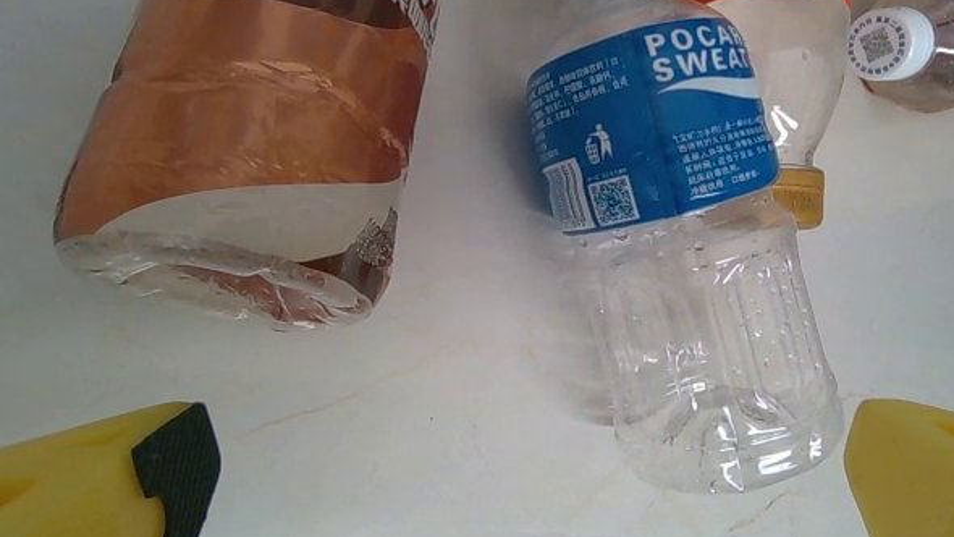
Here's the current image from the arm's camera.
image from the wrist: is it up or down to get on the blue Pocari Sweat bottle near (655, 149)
up

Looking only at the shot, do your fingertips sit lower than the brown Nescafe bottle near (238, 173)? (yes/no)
yes

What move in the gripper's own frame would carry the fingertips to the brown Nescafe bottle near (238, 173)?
left 4.4 cm, up 3.3 cm, forward 1.9 cm

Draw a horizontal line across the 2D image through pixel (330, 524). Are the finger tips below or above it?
above

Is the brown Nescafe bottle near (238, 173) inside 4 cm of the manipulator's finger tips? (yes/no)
no

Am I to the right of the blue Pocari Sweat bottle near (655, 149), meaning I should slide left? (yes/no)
no

